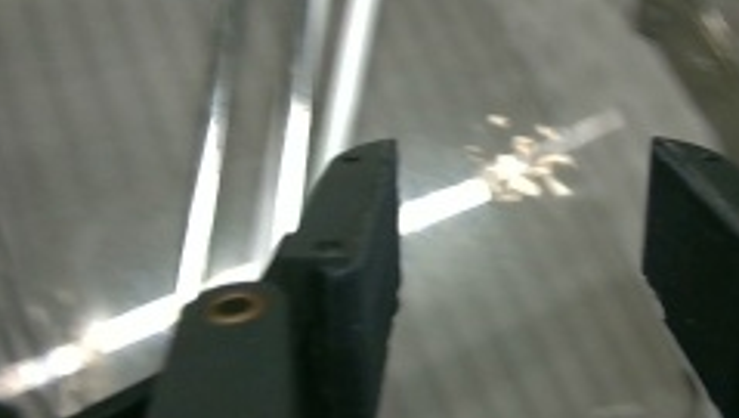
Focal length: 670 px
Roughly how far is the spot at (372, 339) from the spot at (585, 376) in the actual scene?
about 4.8 in
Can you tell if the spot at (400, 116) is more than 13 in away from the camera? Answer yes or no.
no
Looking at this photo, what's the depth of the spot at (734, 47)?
about 8.9 in
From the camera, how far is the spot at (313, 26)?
about 8.1 in
